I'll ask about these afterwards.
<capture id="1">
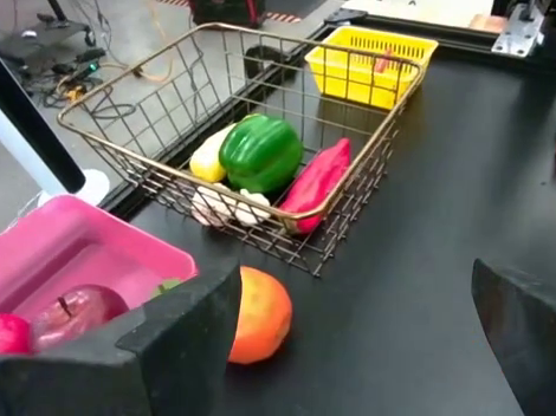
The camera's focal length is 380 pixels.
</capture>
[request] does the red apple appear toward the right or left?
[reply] left
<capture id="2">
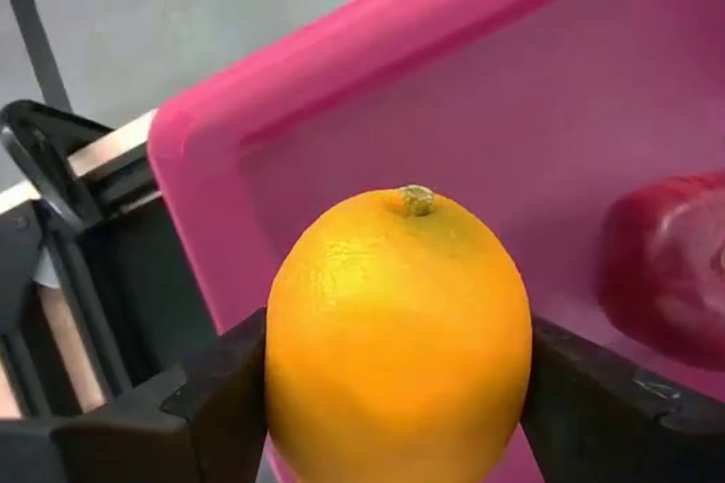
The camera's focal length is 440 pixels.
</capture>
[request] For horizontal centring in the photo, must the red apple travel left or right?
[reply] left
